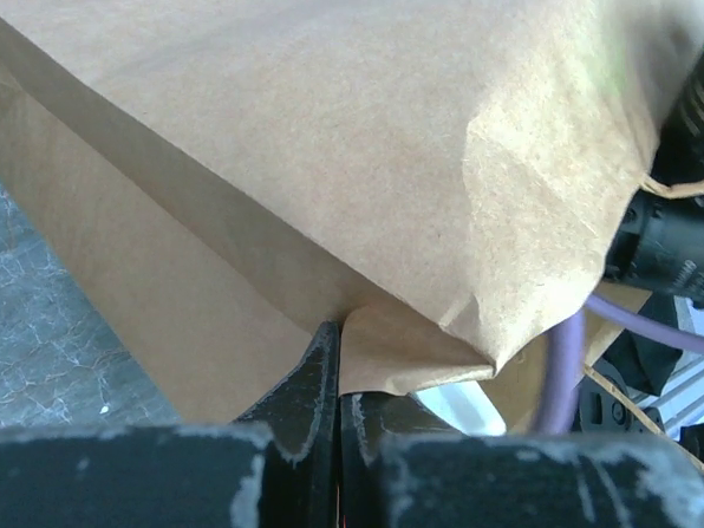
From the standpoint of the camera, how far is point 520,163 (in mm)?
128

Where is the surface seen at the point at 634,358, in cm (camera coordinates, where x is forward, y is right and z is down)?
(53.6, 29.8, 10.0)

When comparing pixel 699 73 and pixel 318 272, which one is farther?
pixel 699 73

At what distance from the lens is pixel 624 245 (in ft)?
0.63

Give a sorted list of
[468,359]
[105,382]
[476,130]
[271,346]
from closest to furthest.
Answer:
[468,359] < [476,130] < [271,346] < [105,382]

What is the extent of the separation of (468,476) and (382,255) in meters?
0.08

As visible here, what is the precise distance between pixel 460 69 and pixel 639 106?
6.7 centimetres

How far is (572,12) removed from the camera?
0.15 metres

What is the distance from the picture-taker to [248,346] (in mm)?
166

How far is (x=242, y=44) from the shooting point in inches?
5.96

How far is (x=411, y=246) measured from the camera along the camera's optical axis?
0.11 meters

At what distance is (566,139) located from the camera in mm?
141

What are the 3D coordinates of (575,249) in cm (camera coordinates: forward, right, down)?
(11.9, 5.2, -0.3)

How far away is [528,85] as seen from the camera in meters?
0.14

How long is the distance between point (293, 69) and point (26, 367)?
24.3cm

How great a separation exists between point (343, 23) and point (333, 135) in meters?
0.04

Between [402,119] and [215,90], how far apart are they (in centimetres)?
5.4

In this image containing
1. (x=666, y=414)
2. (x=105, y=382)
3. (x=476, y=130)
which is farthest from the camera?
(x=666, y=414)

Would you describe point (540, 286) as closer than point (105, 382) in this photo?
Yes

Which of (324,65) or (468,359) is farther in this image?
(324,65)

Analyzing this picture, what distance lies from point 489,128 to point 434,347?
5.9 centimetres

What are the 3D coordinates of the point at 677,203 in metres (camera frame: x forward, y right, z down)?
(0.182, 0.116, -0.021)

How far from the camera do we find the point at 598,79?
156 mm
